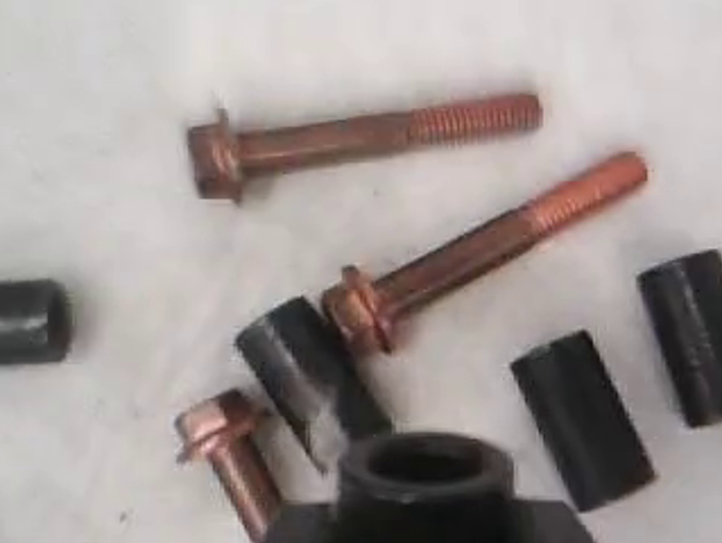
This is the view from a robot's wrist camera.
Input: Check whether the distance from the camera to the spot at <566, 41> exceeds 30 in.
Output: no
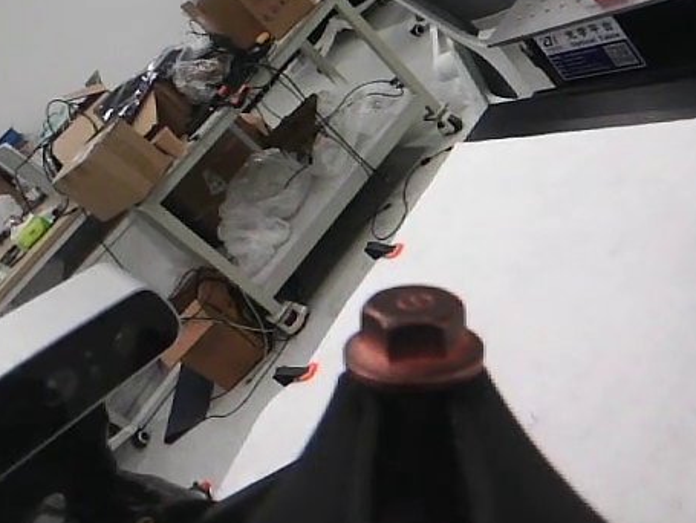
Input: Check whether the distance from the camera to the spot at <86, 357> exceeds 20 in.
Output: no
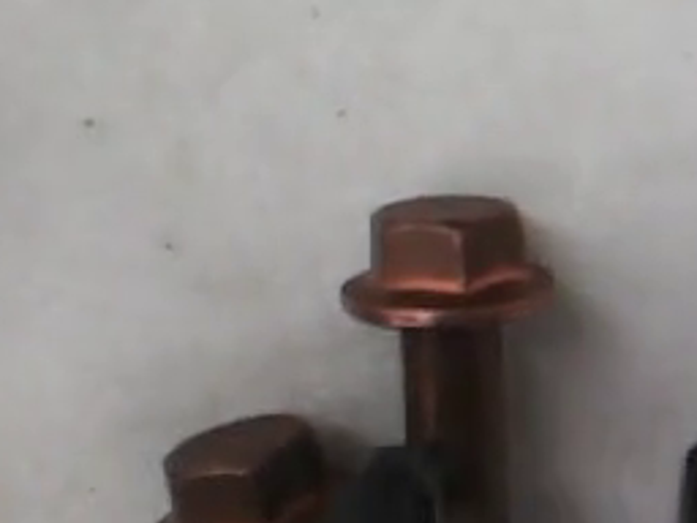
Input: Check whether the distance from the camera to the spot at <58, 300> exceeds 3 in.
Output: yes
